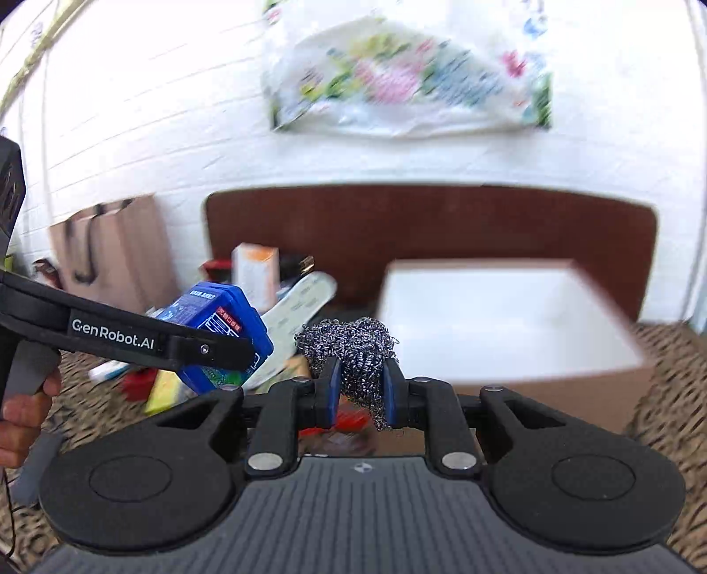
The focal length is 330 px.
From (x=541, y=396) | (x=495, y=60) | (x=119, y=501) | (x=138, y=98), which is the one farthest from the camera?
(x=138, y=98)

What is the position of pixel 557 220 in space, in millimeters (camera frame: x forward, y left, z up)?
(468, -318, 107)

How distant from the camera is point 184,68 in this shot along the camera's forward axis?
472 mm

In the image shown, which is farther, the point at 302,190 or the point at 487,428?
the point at 302,190

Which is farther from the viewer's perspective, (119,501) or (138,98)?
(138,98)

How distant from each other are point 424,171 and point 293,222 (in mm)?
237

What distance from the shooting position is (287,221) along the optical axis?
1.816 ft

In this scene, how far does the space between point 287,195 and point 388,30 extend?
0.316 m

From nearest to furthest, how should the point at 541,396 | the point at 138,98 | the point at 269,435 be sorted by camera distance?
the point at 269,435 → the point at 541,396 → the point at 138,98

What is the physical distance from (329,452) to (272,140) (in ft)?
1.614

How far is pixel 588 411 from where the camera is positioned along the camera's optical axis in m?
0.258

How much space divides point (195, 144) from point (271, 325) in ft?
1.279

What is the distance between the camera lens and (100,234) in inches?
19.35

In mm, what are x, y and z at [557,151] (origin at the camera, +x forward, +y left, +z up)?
(457, -330, 229)

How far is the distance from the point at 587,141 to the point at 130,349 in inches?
25.43

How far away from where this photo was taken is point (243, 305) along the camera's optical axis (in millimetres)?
181

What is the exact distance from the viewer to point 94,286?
54.1 cm

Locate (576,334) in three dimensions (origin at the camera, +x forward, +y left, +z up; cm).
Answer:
(43.6, -33.3, -7.5)

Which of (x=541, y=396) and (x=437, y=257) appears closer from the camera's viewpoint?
(x=541, y=396)

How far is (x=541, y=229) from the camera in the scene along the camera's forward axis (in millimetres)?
479

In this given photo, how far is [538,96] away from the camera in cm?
38.6

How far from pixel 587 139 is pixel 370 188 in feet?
1.305

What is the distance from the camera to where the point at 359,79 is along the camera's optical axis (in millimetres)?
433
